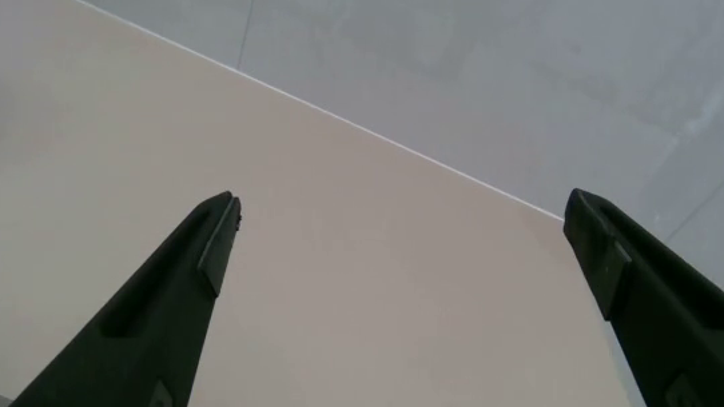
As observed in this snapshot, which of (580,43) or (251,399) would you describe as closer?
(251,399)

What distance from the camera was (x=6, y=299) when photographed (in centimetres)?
28.7

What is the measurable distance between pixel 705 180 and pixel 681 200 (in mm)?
46

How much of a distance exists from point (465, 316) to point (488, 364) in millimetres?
49

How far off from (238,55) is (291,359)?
497mm

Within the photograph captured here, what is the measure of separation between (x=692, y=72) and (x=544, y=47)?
0.207 m

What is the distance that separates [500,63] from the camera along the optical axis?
2.160ft

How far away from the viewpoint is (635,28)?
1.940 feet

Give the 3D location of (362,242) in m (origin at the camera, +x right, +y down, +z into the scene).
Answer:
(0.001, 0.040, 0.438)

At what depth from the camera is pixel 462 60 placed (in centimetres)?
67.0

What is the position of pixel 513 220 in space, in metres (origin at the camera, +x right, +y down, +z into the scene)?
(0.200, 0.024, 0.566)

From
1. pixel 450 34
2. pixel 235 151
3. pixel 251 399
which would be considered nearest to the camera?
pixel 251 399

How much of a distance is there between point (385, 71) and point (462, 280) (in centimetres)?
39.9

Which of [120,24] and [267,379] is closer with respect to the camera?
[267,379]

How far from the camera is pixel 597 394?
15.57 inches

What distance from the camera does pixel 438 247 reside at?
47.1 centimetres

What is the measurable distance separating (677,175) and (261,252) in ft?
2.194

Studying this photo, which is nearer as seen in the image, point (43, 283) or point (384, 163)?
point (43, 283)

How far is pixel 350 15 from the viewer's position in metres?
0.679

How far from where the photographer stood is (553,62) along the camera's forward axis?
638 millimetres

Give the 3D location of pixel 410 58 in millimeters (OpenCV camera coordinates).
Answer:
(77, -227, 687)

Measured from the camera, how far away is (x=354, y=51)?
70.5 cm

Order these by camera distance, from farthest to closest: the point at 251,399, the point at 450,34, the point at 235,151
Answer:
the point at 450,34
the point at 235,151
the point at 251,399
